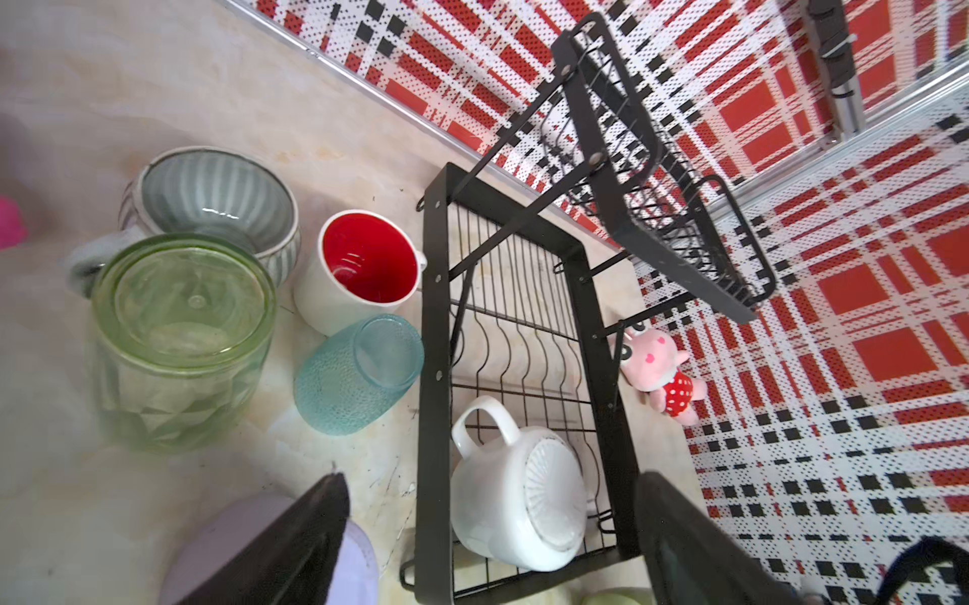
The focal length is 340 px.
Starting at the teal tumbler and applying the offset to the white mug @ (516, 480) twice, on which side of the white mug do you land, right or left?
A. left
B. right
B
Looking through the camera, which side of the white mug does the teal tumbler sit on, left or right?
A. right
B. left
B
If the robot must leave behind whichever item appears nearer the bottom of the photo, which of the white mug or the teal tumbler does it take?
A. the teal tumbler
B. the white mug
A
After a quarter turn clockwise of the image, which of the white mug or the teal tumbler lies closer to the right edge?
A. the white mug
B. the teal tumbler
B
